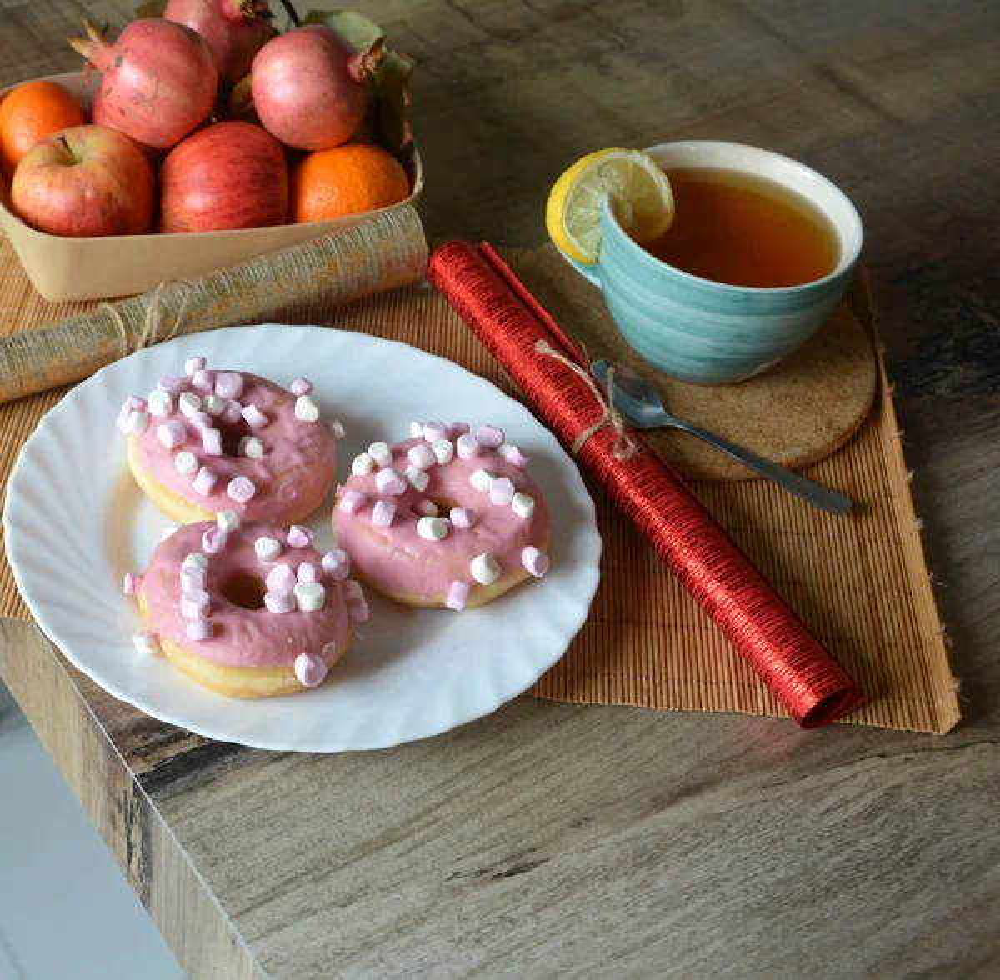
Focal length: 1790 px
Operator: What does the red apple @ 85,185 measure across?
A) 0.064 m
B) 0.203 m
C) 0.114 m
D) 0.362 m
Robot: A
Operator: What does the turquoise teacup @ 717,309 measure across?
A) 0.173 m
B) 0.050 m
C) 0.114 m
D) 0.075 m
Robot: C
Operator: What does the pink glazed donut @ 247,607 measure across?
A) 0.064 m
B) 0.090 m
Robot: B
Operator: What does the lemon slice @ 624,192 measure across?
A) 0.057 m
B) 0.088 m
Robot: A
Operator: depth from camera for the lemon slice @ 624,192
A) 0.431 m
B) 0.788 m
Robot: B
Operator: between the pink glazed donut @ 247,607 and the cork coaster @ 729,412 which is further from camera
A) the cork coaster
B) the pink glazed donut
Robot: A
